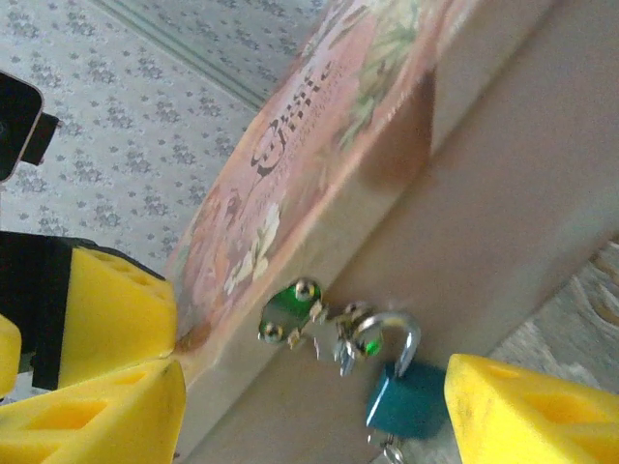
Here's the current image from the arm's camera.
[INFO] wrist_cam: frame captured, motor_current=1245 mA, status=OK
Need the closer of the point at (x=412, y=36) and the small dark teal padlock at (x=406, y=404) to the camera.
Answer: the point at (x=412, y=36)
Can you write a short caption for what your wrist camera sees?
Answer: Yellow gripper fingers reach toward a decorated box with a padlock at its metal latch.
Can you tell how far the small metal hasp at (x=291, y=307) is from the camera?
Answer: roughly 10.1 cm
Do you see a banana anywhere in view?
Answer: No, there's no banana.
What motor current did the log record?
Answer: 1245 mA
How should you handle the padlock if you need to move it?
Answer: Grip its body gently and ease the shackle along without yanking, so the latch isn't bent.
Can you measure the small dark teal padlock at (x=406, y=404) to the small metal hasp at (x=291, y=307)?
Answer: roughly 5.4 cm
